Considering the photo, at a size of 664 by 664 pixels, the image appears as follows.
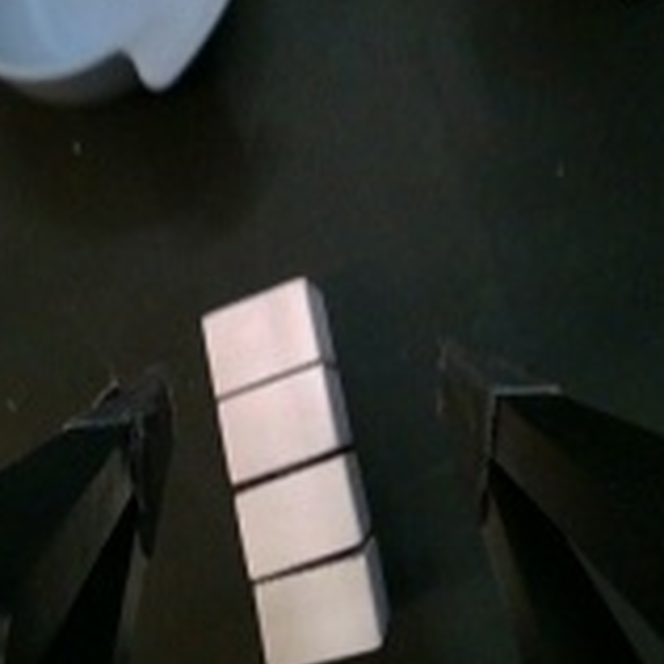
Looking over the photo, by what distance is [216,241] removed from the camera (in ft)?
0.89

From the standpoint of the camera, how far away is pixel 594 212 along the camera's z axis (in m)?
0.25

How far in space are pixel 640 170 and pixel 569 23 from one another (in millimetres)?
50

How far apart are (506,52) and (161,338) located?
0.16 meters

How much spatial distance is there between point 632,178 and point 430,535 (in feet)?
0.40

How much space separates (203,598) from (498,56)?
197 millimetres

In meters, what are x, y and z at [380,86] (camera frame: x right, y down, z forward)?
(0.019, -0.074, 0.266)

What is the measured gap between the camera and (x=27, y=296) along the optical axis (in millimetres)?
284

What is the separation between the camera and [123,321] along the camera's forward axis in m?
0.28

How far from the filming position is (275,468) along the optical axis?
220 millimetres

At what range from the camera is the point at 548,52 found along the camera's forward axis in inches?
10.13

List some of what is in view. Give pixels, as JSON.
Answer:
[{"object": "white sushi roll", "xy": [296, 476]}]

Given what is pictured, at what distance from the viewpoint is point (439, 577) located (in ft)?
0.81

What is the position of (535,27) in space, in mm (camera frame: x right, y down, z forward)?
(78, -88, 259)

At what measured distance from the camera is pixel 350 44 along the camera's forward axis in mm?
270
